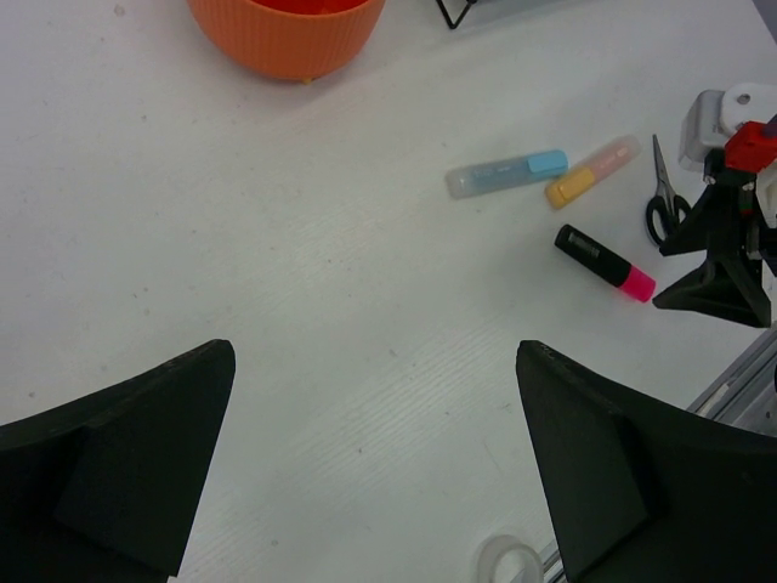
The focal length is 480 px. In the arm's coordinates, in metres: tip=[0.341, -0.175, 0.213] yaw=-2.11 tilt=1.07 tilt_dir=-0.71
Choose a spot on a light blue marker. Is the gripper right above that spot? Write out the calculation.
Light blue marker: pixel (470, 181)
Spot straight below the gripper: (301, 364)
Offset right in the picture ≈ 0.139 m
Offset up in the picture ≈ 0.157 m
Picture right, in the arm's axes = (cos(yaw), sin(yaw)) = (cos(-2.11), sin(-2.11)) = (-0.513, -0.858)
Picture up, in the arm's axes = (-sin(yaw), cos(yaw)) = (0.858, -0.513)
Move = offset right × picture right + offset up × picture up = 0.139 × (-0.513, -0.858) + 0.157 × (0.858, -0.513) = (0.063, -0.200) m
Target = tip + move = (0.341, -0.175) + (0.063, -0.200) = (0.404, -0.375) m
Distance to move = √(0.063² + (-0.200)²) = 0.210 m
Lined up (within 0.02 m)? 0.210 ≥ 0.02, so no
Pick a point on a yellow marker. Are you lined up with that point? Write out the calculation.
Yellow marker: pixel (622, 151)
Spot straight below the gripper: (301, 364)
Offset right in the picture ≈ 0.301 m
Offset up in the picture ≈ 0.204 m
Picture right, in the arm's axes = (cos(yaw), sin(yaw)) = (cos(-2.11), sin(-2.11)) = (-0.513, -0.858)
Picture up, in the arm's axes = (-sin(yaw), cos(yaw)) = (0.858, -0.513)
Move = offset right × picture right + offset up × picture up = 0.301 × (-0.513, -0.858) + 0.204 × (0.858, -0.513) = (0.021, -0.363) m
Target = tip + move = (0.341, -0.175) + (0.021, -0.363) = (0.362, -0.538) m
Distance to move = √(0.021² + (-0.363)²) = 0.364 m
Lined up (within 0.02 m)? 0.364 ≥ 0.02, so no
